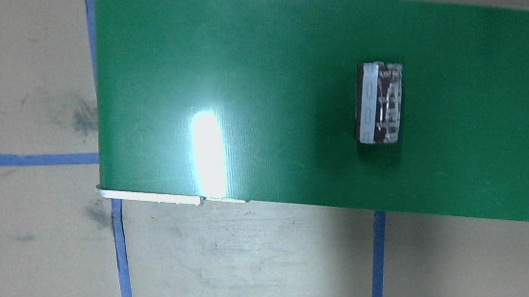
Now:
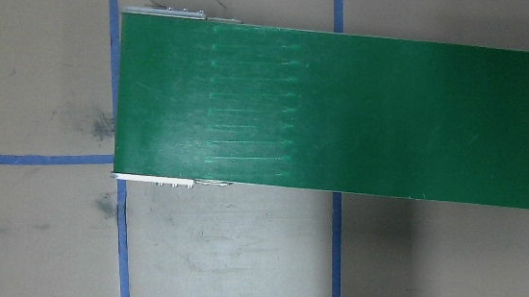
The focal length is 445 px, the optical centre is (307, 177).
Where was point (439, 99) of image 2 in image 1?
[528, 88]
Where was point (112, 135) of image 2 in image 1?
[97, 131]
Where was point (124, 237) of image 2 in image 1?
[123, 250]
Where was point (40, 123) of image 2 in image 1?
[8, 115]
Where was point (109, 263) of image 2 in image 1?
[107, 279]
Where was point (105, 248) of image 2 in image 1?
[101, 262]
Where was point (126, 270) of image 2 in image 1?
[128, 287]
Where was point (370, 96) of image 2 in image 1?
[435, 85]
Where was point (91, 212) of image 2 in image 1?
[81, 222]
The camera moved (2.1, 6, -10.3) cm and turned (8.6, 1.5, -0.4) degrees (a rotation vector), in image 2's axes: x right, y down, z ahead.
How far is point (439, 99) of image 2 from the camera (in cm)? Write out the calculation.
In image 1: (528, 88)
Lens distortion: small
Corrected for the turn = (528, 88) rotated by (-8.6, -1.5, 0.4) degrees = (510, 158)
Shift in x = 510 - 439 = 71 px
Pixels from centre = 510 - 307 = 203 px
Depth = (focal length · move right - pixels from centre · move ahead) / shift = (445 · 2.1 - 203 · (-10.3)) / 71 = (934.5 - (-2090.9)) / 71 = 3025.4 / 71 = 42.6 cm
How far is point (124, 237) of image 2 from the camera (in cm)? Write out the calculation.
In image 1: (123, 250)
Lens distortion: small
Corrected for the turn = (123, 250) rotated by (-8.6, -1.5, 0.4) degrees = (101, 321)
Shift in y = 321 - 237 = 84 px
Pixels from centre = 321 - 177 = 144 px
Depth = (focal length · move down - pixels from centre · move ahead) / shift = (445 · 6 - 144 · (-10.3)) / 84 = (2670 - (-1483.2)) / 84 = 4153.2 / 84 = 49.4 cm
